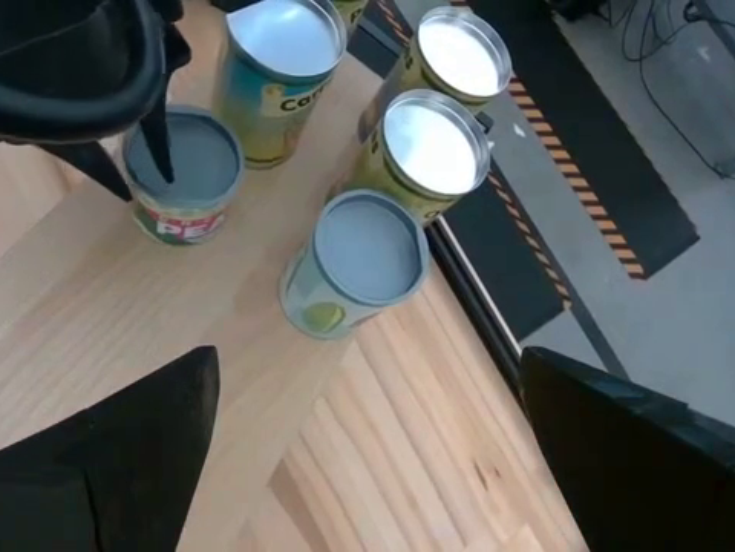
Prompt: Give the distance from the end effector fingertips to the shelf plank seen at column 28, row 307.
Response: It's 243 millimetres.

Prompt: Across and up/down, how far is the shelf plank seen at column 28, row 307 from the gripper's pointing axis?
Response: It's 179 millimetres to the left and 55 millimetres down in the gripper's frame.

